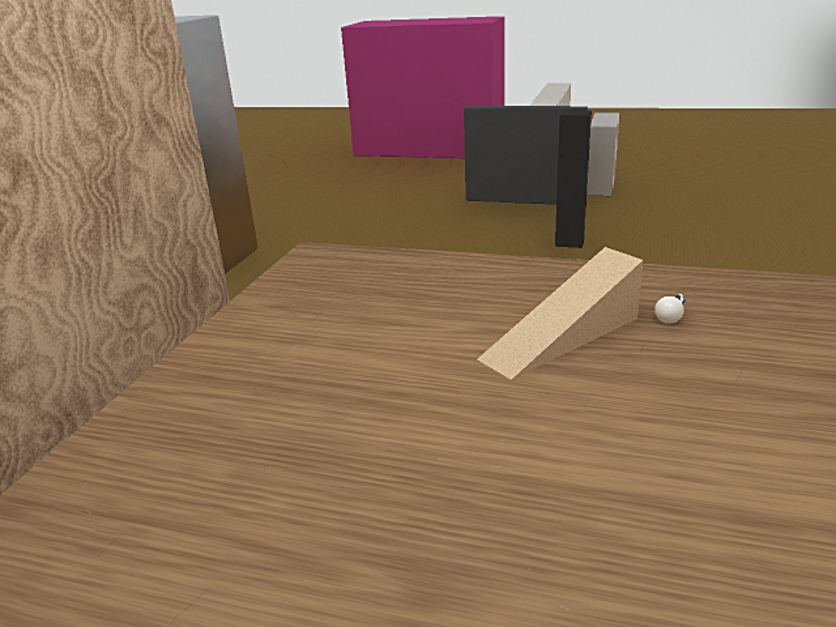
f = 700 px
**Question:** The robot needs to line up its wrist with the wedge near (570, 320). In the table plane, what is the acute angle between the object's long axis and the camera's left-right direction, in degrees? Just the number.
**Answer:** 36

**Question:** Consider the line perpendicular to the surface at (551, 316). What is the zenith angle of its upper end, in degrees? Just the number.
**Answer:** 20

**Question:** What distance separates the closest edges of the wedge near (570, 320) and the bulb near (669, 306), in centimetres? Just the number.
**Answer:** 1.6

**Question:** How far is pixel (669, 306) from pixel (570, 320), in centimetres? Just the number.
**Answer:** 10.8

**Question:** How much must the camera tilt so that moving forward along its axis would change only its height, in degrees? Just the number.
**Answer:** 63

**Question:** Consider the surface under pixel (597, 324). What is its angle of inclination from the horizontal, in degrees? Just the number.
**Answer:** 90

